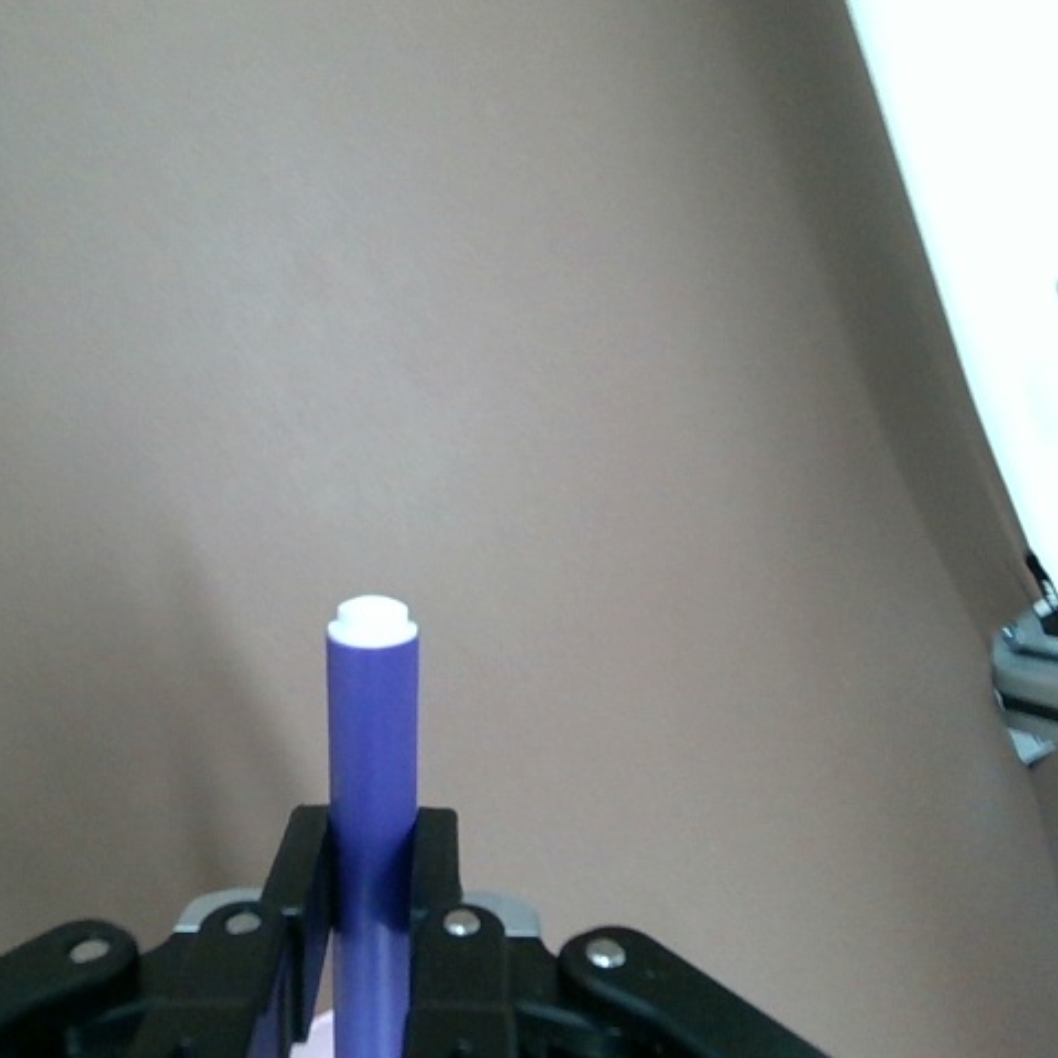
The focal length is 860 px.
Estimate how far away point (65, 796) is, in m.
0.35
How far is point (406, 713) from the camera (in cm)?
14.2
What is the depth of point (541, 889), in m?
0.39
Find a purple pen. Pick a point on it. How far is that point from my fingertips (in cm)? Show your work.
Where the fingertips would meet: at (372, 861), depth: about 16.4 cm
Purple pen: at (371, 772), depth: about 14.1 cm
Forward = object depth - fingertip depth = 14.1 - 16.4 = -2.3 cm
Right of the fingertips: about 0.1 cm
Down from the fingertips: about -2.4 cm
Straight-line distance = sqrt(forward^2 + right^2 + down^2) = sqrt((-2.3)^2 + 0.1^2 + (-2.4)^2) = 3.3 cm
